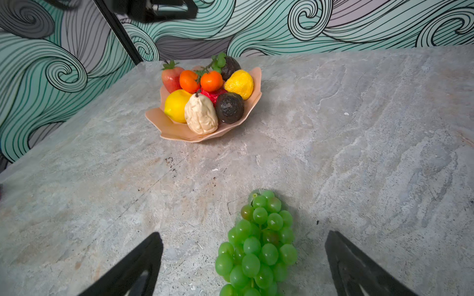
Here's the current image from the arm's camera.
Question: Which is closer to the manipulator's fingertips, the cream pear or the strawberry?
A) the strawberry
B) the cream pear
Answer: B

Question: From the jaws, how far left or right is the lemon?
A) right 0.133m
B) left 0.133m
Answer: B

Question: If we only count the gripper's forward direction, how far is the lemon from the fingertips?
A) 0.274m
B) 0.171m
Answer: A

